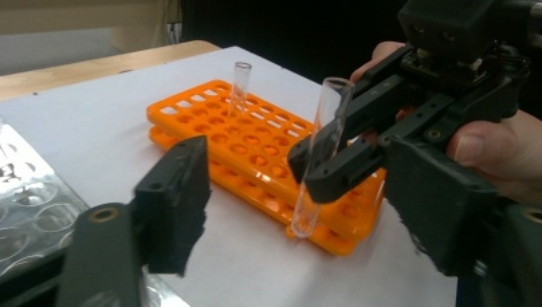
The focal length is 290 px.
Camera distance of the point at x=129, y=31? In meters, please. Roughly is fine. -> 1.80
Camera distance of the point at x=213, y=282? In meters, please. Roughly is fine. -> 0.22
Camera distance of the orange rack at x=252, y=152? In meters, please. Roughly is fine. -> 0.28
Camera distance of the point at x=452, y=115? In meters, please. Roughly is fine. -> 0.15
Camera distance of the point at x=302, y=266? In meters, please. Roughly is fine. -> 0.25
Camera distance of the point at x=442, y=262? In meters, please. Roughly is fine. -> 0.08
